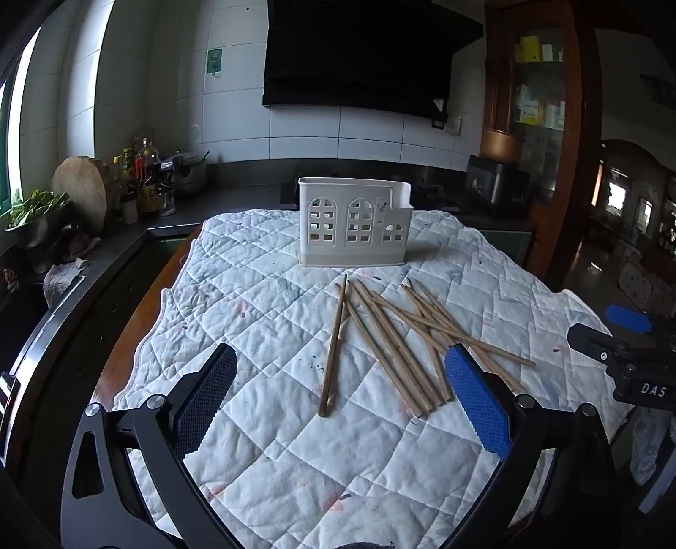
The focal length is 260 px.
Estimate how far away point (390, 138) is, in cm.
115.6
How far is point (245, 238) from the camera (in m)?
0.53
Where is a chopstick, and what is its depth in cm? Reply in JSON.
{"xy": [341, 300], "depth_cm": 34.9}
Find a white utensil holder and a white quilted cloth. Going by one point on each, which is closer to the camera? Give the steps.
White utensil holder: pixel (353, 221), depth ≈ 40.8 cm
White quilted cloth: pixel (287, 477), depth ≈ 15.4 cm
Comparison: 15.4 < 40.8
Closer: white quilted cloth
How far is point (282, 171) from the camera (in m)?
1.12
